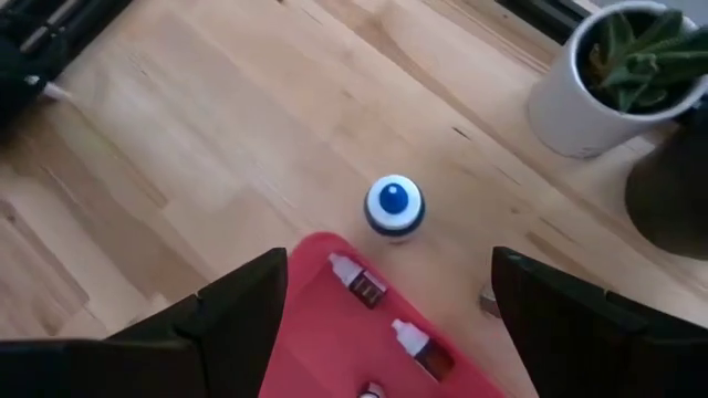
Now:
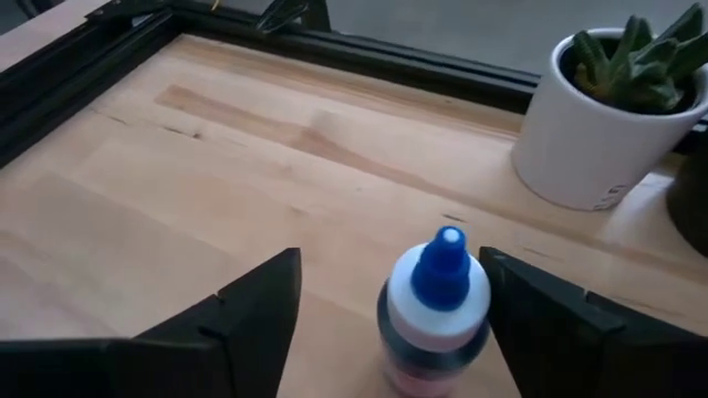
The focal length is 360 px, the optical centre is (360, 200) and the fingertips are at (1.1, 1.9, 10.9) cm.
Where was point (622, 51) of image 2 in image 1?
[645, 36]
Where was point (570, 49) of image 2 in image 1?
[595, 29]
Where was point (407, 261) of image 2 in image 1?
[377, 188]
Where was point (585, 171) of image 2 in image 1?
[567, 130]
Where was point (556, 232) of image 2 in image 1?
[530, 165]
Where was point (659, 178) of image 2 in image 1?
[643, 144]
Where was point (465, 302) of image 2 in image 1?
[403, 212]
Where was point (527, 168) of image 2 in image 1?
[533, 109]
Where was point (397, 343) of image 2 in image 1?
[371, 220]
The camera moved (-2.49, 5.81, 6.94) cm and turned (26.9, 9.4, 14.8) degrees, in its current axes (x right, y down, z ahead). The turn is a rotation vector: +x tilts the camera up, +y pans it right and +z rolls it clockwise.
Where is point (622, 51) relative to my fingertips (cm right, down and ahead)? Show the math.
Same point in image 1: (645, 36)
Lens distortion: small
Corrected for the turn = (645, 36) rotated by (-26.9, -9.4, -14.8) degrees = (514, 174)
Shift in y = 174 − 51 = 123 px
Pixels from centre = 174 − 200 = -26 px
Depth = (focal length × move down − pixels from centre × move ahead) ÷ shift = (360 × 5.81 − (-26) × 6.94) ÷ 123 = (2091.6 − (-180.44)) ÷ 123 = 2272.04 ÷ 123 = 18.5 cm
Right of the camera ≈ 13.6 cm
Down from the camera ≈ -7.8 cm
From the fingertips = (right, down, depth) − fingertips = (13.6, -7.8, 18.5) − (1.1, 1.9, 10.9) = (12.5, -9.7, 7.6) cm
Between the fingers? no
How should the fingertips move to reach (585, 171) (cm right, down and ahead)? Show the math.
Same point in image 1: (567, 130)
Lens distortion: small
Corrected for the turn = (567, 130) rotated by (-26.9, -9.4, -14.8) degrees = (492, 259)
Shift in x = 492 − 585 = -93 px
Pixels from centre = 492 − 360 = 132 px
Depth = (focal length × move right − pixels from centre × move ahead) ÷ shift = (360 × (-2.49) − 132 × 6.94) ÷ (-93) = (-896.4 − 916.08) ÷ (-93) = -1812.48 ÷ (-93) = 19.5 cm
Right of the camera = (x − centre x) × depth ÷ focal length = (585 − 360) × 19.5 ÷ 360 = 12.2 cm
Down from the camera = (y − centre y) × depth ÷ focal length = (171 − 200) × 19.5 ÷ 360 = -1.6 cm
From the fingertips = (right, down, depth) − fingertips = (12.2, -1.6, 19.5) − (1.1, 1.9, 10.9) = (11.1, -3.5, 8.6) cm
Between the fingers? no
